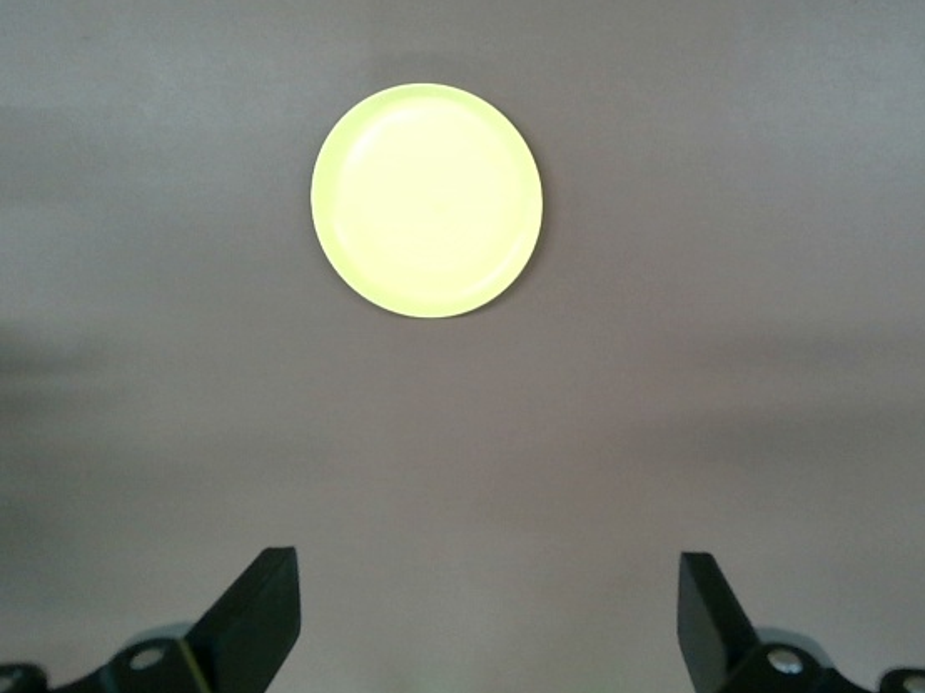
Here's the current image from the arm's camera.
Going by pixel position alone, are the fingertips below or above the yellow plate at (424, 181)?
below
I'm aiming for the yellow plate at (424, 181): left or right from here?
left
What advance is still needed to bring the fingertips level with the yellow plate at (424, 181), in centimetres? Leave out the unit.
38.5
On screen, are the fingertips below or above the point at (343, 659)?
above
